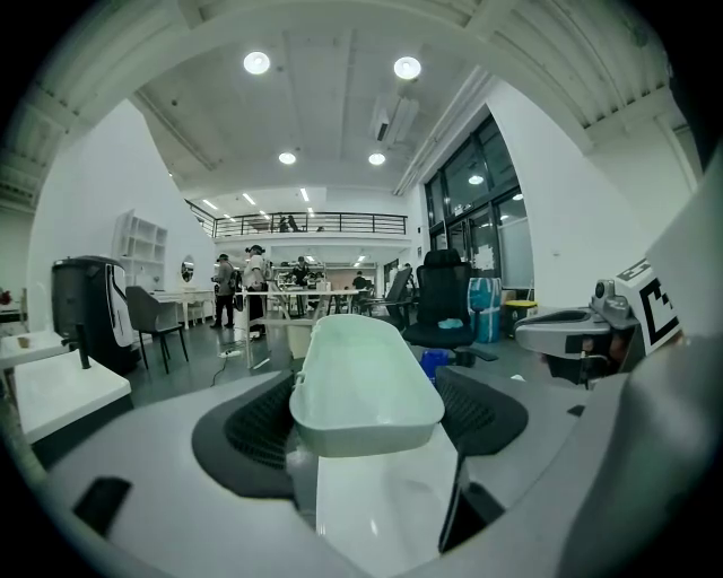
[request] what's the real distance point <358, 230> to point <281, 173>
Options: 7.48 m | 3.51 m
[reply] 3.51 m
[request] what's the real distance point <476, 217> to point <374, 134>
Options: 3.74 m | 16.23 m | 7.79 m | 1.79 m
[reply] 3.74 m
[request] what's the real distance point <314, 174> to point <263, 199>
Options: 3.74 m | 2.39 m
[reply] 2.39 m
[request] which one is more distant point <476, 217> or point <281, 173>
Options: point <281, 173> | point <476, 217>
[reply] point <281, 173>
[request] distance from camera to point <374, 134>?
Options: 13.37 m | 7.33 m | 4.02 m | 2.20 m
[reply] 4.02 m
